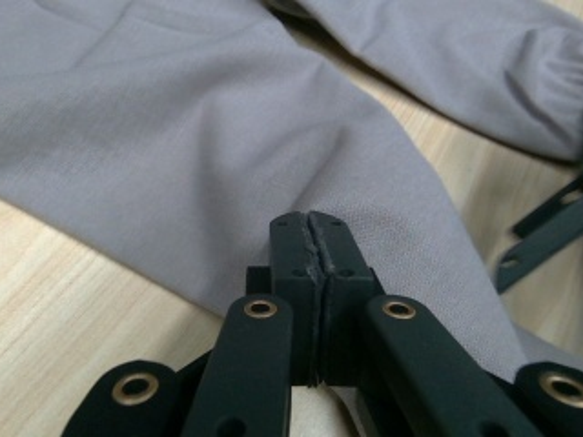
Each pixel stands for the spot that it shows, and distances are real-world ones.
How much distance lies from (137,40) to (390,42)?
0.14 metres

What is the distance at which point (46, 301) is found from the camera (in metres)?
0.12

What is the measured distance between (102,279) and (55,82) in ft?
0.23

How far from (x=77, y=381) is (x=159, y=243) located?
0.149 ft

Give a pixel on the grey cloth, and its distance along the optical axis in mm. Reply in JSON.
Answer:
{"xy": [157, 137], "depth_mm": 154}

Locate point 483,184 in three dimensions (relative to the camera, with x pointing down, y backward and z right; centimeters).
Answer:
(-1.6, -18.8, 8.9)

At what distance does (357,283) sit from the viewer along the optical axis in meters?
0.08

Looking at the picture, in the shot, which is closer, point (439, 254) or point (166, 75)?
point (439, 254)

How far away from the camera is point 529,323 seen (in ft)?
0.50

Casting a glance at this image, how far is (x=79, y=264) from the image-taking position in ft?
0.41

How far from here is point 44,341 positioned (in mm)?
111

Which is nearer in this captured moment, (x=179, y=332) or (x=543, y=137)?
(x=179, y=332)

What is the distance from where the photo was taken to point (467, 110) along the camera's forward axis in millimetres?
212

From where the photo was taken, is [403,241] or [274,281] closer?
[274,281]

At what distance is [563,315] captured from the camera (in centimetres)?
15.9

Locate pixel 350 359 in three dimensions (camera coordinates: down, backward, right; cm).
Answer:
(2.9, -8.1, 1.2)

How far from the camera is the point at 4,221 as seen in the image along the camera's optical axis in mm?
127
